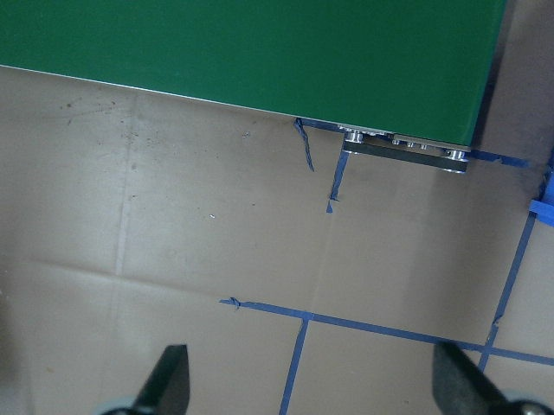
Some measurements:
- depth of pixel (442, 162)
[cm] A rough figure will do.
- Approximately 40 centimeters.
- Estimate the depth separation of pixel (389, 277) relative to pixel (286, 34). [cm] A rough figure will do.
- Approximately 12 centimeters.
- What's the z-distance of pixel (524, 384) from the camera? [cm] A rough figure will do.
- Approximately 52 centimeters.
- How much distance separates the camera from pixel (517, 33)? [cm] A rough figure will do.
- Approximately 44 centimeters.
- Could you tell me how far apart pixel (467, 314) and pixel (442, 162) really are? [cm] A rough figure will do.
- Approximately 22 centimeters.
